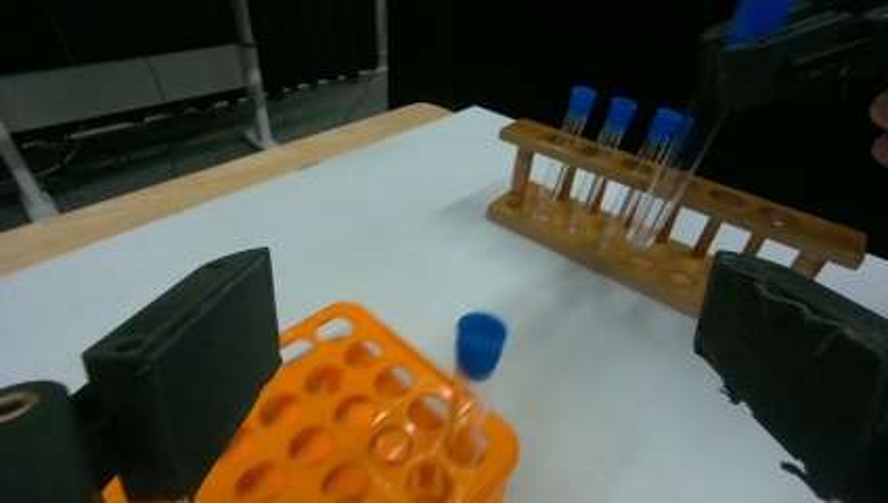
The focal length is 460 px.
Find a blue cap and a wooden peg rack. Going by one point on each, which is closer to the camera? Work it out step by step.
Blue cap: at (478, 327), depth ≈ 14.8 cm
Wooden peg rack: at (664, 271), depth ≈ 34.4 cm
Comparison: 14.8 < 34.4
Closer to the camera: blue cap
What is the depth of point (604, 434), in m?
0.25
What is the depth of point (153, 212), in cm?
41.8
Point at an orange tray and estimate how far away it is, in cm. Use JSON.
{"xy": [338, 441], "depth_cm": 18.6}
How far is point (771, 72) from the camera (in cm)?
16.2
